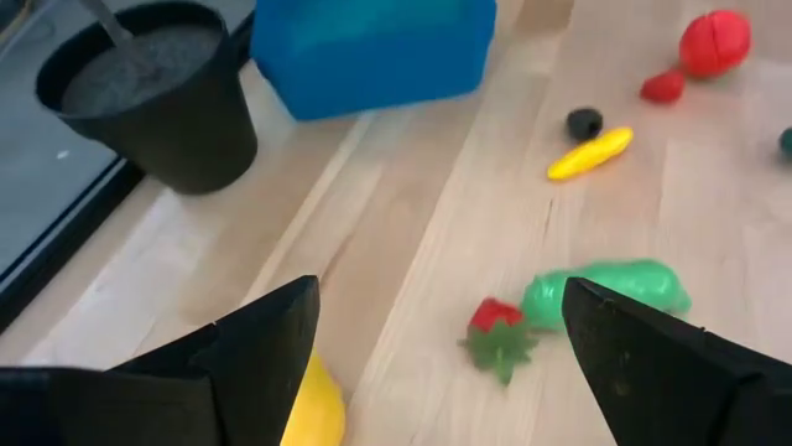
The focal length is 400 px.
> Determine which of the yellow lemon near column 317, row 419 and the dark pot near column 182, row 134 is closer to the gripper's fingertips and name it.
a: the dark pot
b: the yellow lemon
b: the yellow lemon
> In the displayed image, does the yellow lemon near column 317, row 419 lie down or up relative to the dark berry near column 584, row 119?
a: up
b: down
b: down
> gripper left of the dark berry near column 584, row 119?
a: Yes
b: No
a: Yes
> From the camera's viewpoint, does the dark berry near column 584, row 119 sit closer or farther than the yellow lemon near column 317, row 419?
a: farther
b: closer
a: farther
